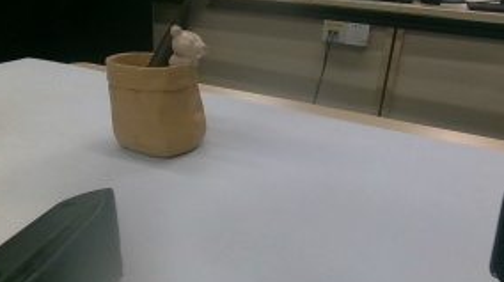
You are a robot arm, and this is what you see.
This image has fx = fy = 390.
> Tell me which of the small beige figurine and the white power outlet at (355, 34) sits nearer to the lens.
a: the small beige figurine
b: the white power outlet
a
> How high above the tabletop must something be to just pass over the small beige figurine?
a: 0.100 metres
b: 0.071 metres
a
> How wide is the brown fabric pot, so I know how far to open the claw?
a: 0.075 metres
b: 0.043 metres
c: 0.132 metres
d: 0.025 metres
a
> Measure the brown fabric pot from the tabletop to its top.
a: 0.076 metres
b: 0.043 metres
a
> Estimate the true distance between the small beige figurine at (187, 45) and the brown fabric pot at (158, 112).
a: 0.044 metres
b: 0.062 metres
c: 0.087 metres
b
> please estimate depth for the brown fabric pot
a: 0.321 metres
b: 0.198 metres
a
